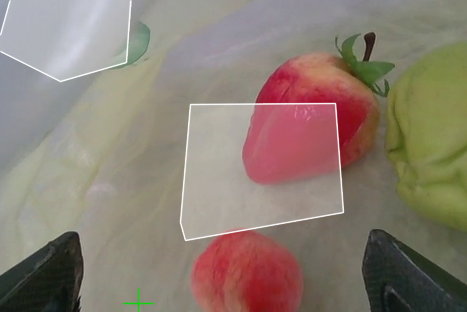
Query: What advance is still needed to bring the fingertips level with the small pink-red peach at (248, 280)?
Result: Projected onto the approach axis, the distance from the fingertips to the small pink-red peach at (248, 280) comes to 25 millimetres.
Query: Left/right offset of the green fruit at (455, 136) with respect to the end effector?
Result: Compared with the fingertips, the green fruit at (455, 136) sits off to the side by 75 millimetres to the right.
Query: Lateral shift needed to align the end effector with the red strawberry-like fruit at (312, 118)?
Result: The TCP must translate sideways to align with the red strawberry-like fruit at (312, 118), by 40 millimetres to the right.
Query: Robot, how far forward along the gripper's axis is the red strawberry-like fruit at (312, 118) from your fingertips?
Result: The forward distance from the fingertips along the gripper's axis to the red strawberry-like fruit at (312, 118) is 78 millimetres.
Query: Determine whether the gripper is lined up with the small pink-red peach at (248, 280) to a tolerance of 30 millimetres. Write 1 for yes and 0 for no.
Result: 0
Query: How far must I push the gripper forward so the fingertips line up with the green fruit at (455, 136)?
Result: Looking down the gripper's axis, the fingertips are behind the green fruit at (455, 136) by 35 millimetres.
